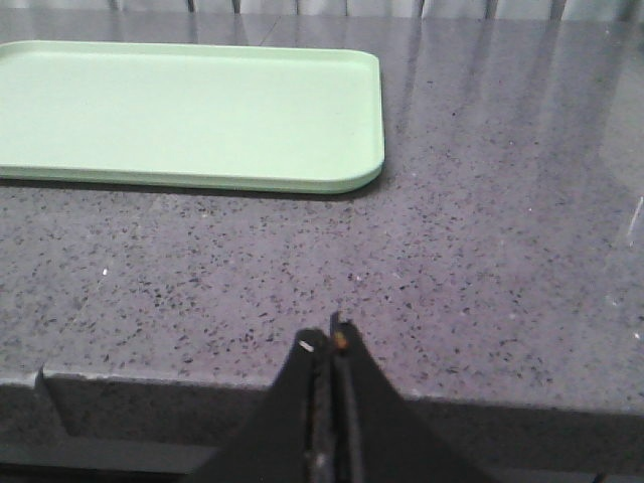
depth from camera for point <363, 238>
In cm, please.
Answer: 24.6
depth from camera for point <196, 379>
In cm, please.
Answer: 17.5
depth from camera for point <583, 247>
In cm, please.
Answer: 24.2
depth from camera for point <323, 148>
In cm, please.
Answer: 32.6
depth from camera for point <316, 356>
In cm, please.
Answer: 9.6
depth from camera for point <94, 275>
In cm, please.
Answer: 22.0
